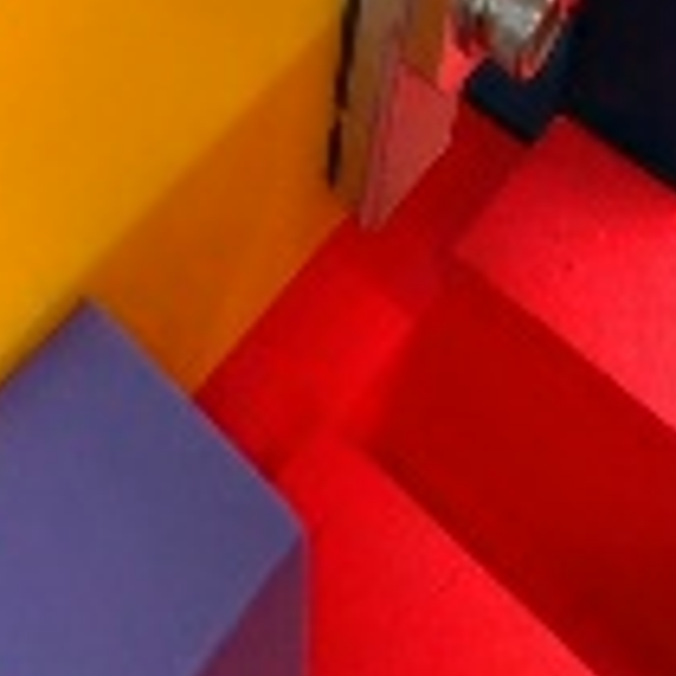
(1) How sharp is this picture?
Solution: It is rather blurry and low in detail, with soft edges throughout.
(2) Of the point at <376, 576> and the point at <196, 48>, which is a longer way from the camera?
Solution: The point at <376, 576> is further away.
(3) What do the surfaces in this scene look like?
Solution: Smooth, plain, brightly coloured flat surfaces
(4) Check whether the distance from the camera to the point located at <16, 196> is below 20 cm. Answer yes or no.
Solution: yes
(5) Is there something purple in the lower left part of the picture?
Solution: Yes, there is.
